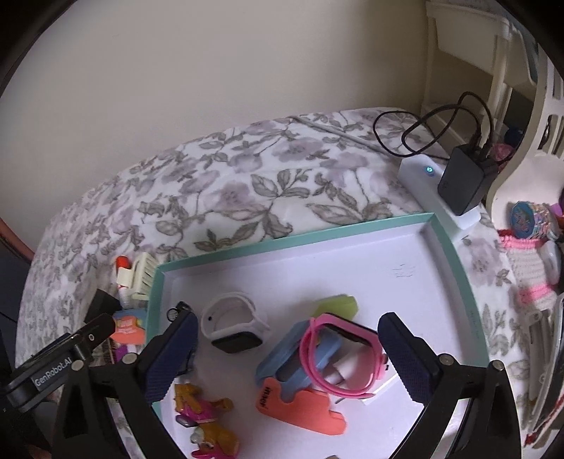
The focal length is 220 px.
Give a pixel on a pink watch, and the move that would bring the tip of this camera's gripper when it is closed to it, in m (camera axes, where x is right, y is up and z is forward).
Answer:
(342,353), offset (0.042, -0.044, 0.019)

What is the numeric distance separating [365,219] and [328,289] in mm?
88

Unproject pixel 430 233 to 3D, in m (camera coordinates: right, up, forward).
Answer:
(0.147, 0.015, 0.184)

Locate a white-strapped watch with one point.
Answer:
[233, 325]

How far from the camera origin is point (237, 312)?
0.19 metres

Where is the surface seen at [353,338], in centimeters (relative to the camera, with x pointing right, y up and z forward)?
(4.5, -6.0, 13.1)

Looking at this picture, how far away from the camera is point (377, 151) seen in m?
0.27

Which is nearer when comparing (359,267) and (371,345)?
(371,345)

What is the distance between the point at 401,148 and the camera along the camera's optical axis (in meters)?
0.27

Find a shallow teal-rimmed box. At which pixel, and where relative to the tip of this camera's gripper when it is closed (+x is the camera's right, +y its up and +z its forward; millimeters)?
(293,240), offset (5, 44, 63)

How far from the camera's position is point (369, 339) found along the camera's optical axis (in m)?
0.12

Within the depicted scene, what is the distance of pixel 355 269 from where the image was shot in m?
0.19

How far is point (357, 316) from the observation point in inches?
6.72

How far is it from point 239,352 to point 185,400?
0.07m

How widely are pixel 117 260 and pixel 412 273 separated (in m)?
0.36

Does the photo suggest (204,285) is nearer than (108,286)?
Yes

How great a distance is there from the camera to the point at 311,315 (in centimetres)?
17.9

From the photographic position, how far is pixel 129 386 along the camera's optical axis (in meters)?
0.05

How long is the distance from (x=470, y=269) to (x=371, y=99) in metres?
0.40

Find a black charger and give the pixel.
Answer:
[462, 184]

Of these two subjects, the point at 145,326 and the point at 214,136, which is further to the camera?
the point at 214,136

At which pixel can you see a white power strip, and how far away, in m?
(420,177), 0.206 m
